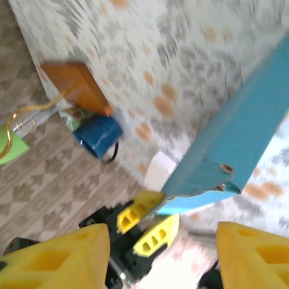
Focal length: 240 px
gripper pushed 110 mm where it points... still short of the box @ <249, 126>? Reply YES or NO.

NO

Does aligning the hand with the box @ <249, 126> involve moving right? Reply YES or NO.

YES

